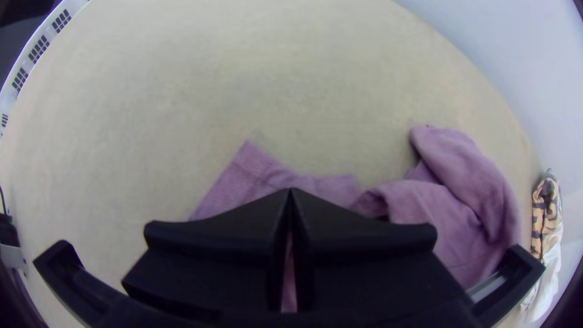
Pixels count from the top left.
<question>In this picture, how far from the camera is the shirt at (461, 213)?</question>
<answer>About 91 millimetres</answer>
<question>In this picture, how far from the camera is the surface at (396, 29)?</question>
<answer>About 218 millimetres</answer>
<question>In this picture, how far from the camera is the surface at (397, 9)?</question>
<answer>About 241 millimetres</answer>
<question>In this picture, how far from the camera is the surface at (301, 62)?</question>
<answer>About 172 millimetres</answer>
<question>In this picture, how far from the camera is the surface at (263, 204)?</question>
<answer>About 72 millimetres</answer>
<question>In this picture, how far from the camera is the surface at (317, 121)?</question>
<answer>About 153 millimetres</answer>
